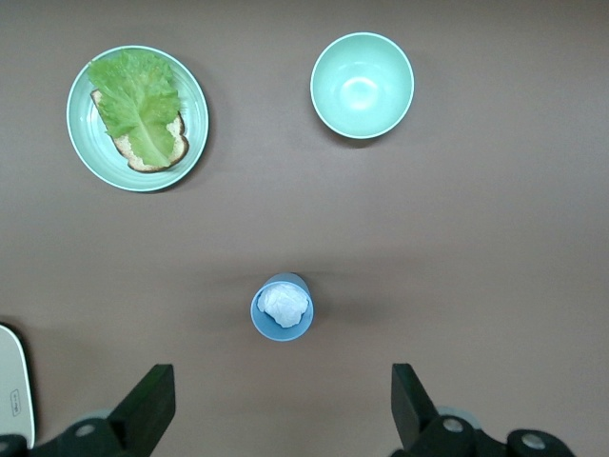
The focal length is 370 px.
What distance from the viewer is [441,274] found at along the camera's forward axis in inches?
22.08

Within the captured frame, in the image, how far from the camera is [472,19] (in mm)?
516

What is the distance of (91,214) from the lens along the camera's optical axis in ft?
1.816

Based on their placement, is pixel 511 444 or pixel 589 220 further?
pixel 589 220

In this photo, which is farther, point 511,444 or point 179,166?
point 179,166

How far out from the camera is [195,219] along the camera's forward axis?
553mm

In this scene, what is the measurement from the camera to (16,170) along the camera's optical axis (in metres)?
0.546

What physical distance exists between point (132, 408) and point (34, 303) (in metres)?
0.589

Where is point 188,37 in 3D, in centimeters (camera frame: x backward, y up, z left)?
(-52.2, 27.8, 16.9)

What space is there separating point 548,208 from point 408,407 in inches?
21.48

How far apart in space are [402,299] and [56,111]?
1.923 feet

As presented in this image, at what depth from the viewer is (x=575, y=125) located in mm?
533

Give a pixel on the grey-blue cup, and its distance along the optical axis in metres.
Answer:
(283, 307), 0.501 metres

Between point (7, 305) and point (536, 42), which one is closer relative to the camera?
point (536, 42)

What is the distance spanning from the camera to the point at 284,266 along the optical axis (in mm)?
561

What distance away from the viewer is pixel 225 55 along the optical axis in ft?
1.722

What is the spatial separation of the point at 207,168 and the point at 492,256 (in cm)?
44.7

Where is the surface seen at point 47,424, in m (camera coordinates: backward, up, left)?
(-0.595, -0.311, 0.423)
